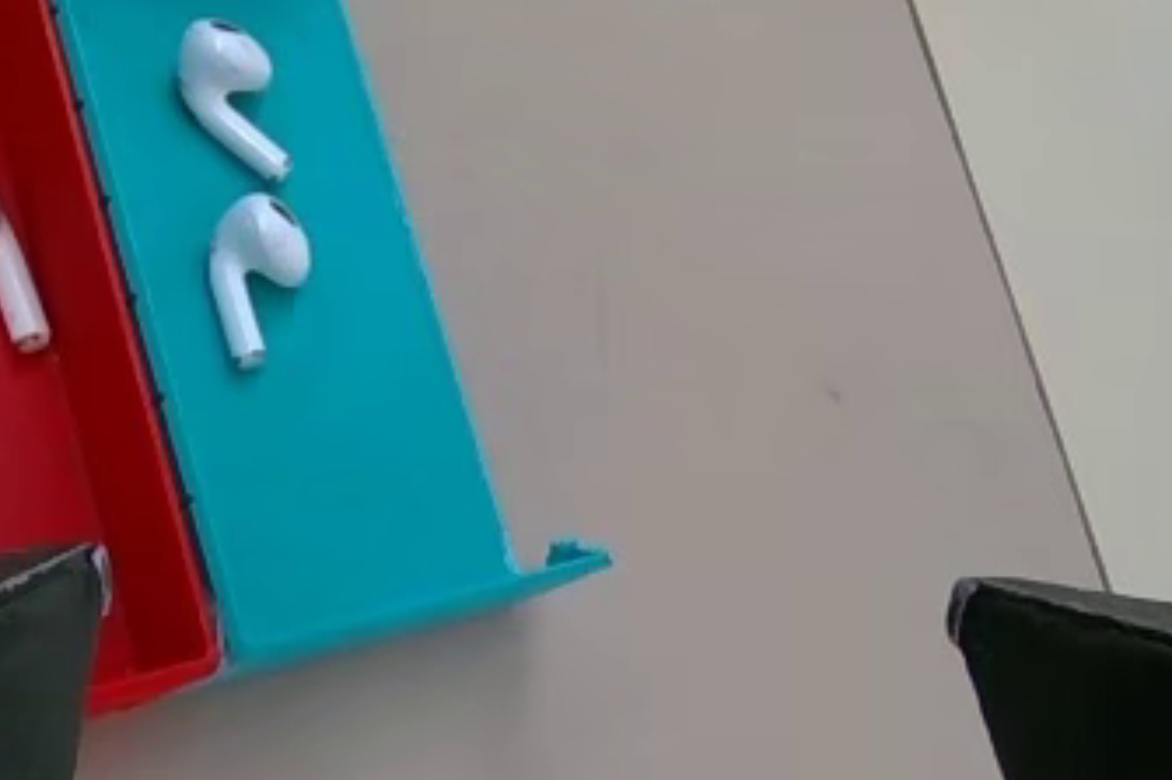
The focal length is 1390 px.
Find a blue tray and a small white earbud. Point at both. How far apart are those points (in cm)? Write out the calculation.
Blue tray: pixel (334, 466), depth ≈ 25.0 cm
Small white earbud: pixel (257, 239), depth ≈ 24.5 cm
Gap in the image plane ≈ 4.2 cm
Depth gap = 25.0 − 24.5 = 0.5 cm
Distance = √(gap in the image plane² + depth gap²) = √(4.2² + 0.5²) = 4.2 cm
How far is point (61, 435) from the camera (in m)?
0.225
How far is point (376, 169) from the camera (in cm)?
27.3
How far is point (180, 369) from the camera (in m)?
0.241
